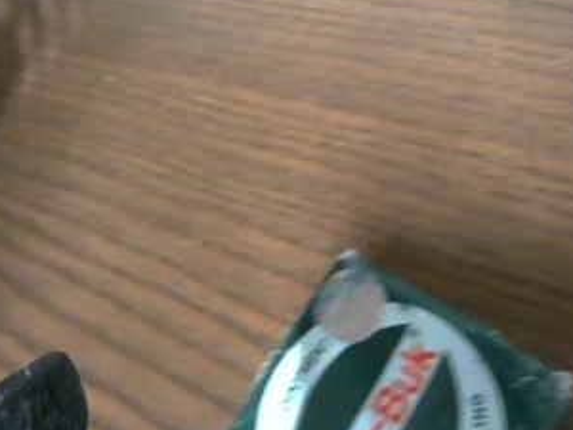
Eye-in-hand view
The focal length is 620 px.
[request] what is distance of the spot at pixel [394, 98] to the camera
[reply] About 19.2 cm
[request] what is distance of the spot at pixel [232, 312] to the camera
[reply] About 18.8 cm
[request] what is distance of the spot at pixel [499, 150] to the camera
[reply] About 17.2 cm
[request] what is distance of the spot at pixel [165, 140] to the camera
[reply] About 22.4 cm
